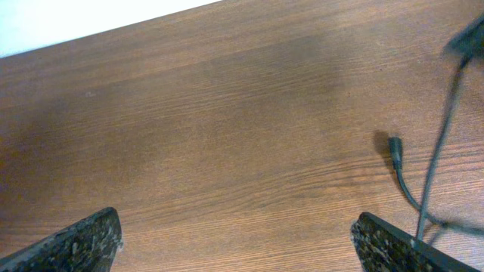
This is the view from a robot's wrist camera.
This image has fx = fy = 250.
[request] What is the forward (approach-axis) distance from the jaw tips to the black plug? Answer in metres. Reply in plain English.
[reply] Still 0.222 meters.
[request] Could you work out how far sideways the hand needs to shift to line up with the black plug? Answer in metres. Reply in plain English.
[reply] Around 0.208 meters to the right.
